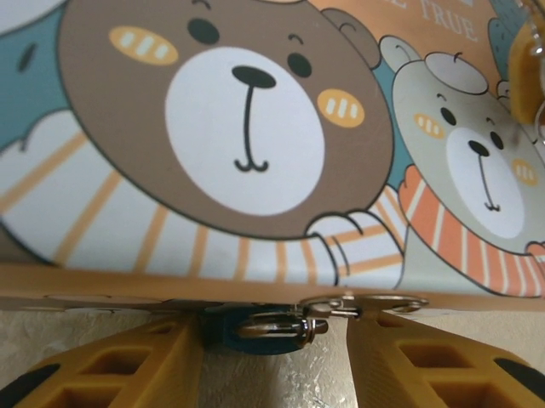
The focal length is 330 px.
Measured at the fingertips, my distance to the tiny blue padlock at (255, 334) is 2.1 centimeters.
